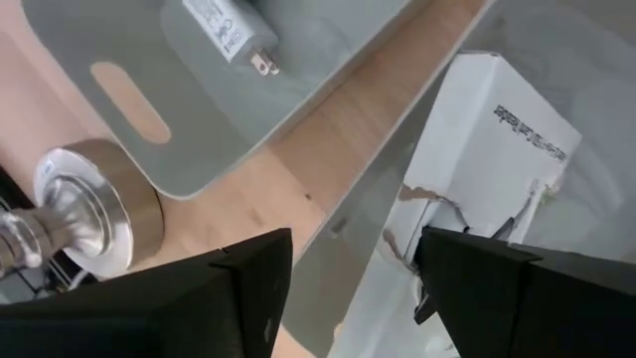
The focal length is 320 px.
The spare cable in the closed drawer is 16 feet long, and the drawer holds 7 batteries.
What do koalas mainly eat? Koalas mainly eat eucalyptus leaves.
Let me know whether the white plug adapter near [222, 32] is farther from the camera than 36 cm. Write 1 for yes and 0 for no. 0
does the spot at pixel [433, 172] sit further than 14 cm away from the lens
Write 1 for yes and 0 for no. 0
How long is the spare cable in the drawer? 16 feet
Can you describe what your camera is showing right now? I see two grey containers on a light wooden surface, with a white plug adapter in one and a torn white cardboard box in the other. A shiny round metal object stands at the left. My black gripper fingers reach in from the bottom of the view.
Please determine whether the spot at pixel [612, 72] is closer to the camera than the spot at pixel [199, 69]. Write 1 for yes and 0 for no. 1
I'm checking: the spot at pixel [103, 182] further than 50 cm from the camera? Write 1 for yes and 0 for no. 0
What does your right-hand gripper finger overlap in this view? A torn white box
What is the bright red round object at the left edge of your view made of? The round object at the left is silver rather than red, and it looks like metal.
